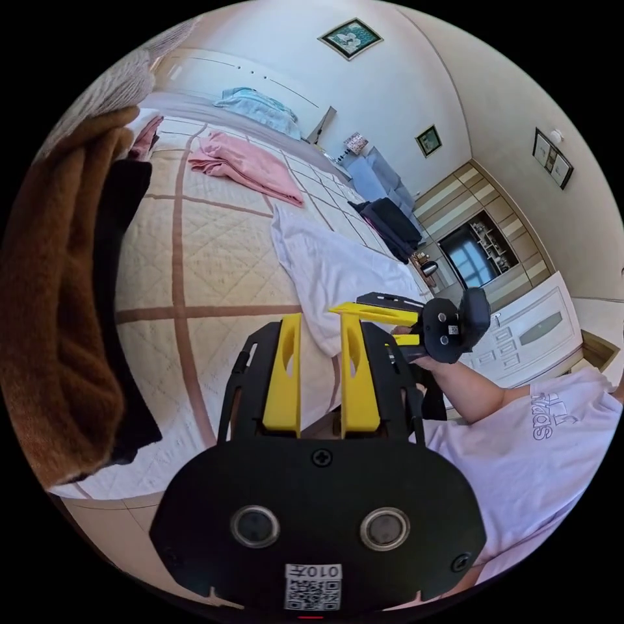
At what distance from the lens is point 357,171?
1.680 meters

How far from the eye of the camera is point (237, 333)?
166mm

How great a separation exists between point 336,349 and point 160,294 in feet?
0.703

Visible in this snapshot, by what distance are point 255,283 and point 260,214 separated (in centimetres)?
15.3

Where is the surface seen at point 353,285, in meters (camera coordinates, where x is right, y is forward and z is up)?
(0.075, 0.341, 0.063)

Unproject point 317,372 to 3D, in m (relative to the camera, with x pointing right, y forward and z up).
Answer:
(0.004, 0.213, -0.065)

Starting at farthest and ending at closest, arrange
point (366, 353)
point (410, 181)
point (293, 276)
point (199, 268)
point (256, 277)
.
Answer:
point (410, 181) > point (293, 276) > point (256, 277) > point (199, 268) > point (366, 353)

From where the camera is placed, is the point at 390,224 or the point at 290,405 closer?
the point at 290,405

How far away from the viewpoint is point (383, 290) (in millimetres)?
433

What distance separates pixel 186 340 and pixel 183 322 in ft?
0.054

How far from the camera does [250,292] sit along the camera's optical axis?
193 millimetres

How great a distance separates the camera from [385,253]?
0.655m

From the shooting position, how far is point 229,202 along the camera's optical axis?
237 mm

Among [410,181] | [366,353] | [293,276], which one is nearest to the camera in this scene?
[366,353]

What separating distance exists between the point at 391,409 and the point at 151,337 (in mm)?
171

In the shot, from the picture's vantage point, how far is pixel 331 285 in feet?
0.967

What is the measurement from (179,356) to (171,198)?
21.9cm

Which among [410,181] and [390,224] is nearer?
[390,224]

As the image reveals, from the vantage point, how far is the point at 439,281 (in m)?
2.878

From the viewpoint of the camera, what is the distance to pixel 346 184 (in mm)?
996

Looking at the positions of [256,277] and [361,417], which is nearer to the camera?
[361,417]

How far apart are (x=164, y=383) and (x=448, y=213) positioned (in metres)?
4.122

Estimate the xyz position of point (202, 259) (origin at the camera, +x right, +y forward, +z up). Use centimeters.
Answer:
(-12.1, 17.0, 6.4)
